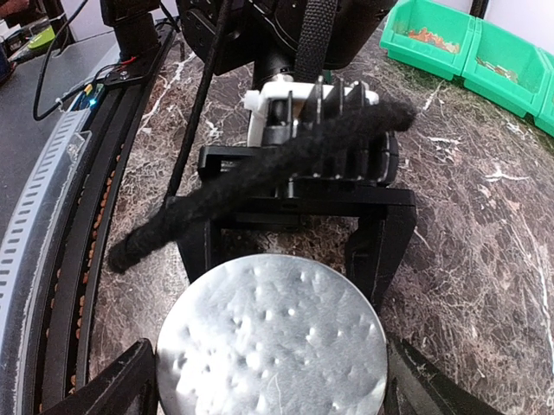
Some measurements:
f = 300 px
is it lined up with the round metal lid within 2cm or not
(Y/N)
Y
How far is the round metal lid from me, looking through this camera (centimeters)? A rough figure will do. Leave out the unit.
9
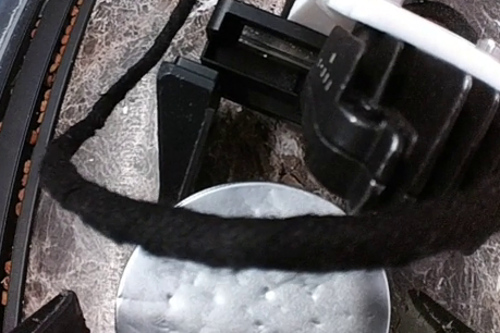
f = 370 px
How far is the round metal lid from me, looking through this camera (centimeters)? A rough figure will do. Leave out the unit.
9
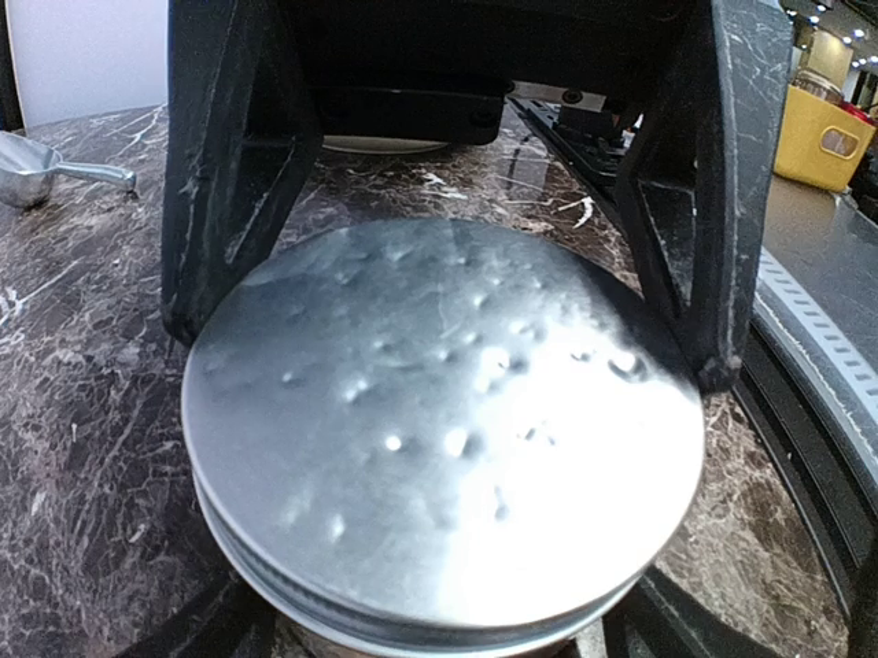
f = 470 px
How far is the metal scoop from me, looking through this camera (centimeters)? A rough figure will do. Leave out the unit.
24
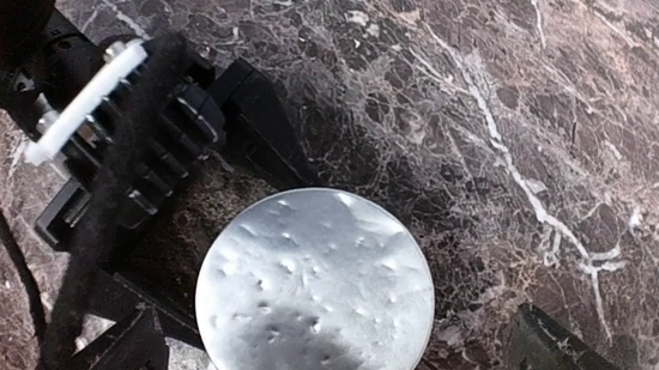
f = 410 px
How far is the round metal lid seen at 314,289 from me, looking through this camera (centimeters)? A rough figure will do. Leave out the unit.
13
